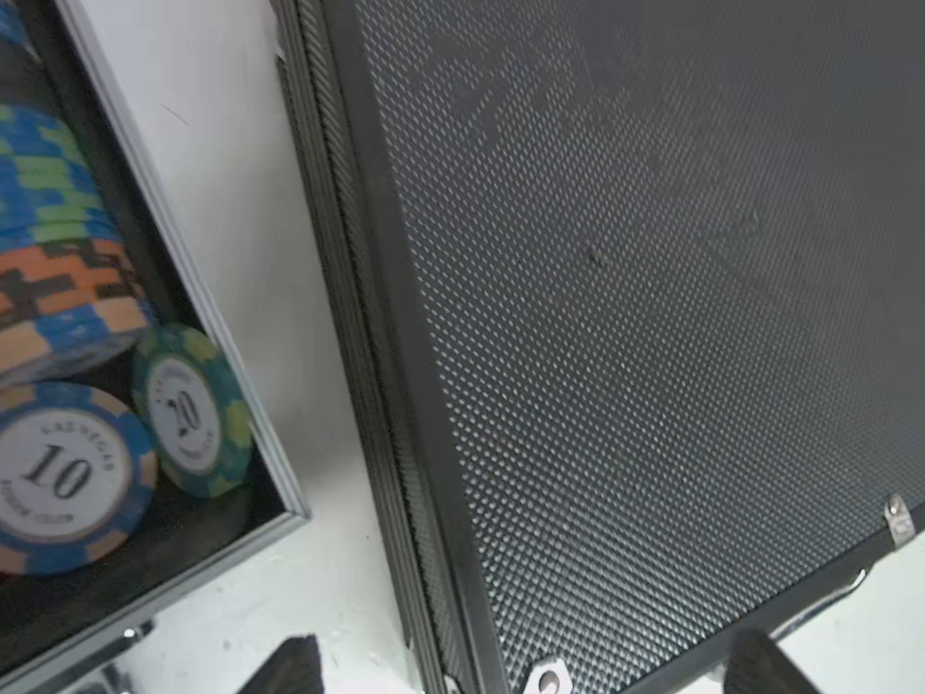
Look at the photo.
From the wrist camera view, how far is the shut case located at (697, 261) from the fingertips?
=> 118 mm.
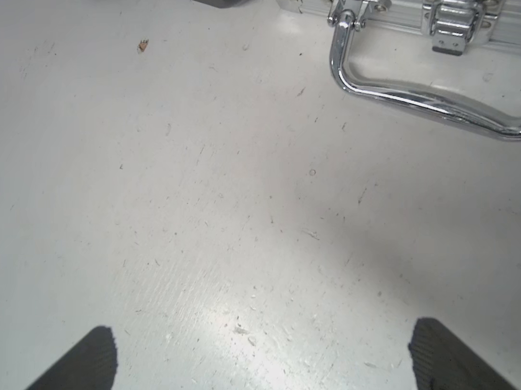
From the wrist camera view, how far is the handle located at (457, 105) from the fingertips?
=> 137 mm.
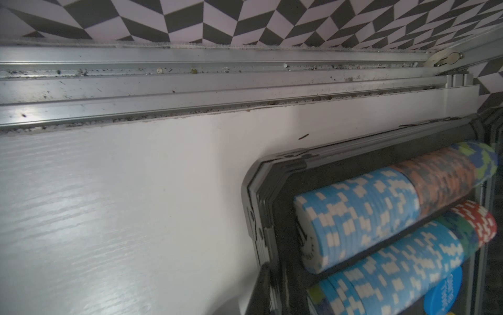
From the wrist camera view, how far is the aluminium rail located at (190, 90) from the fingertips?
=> 122 mm.
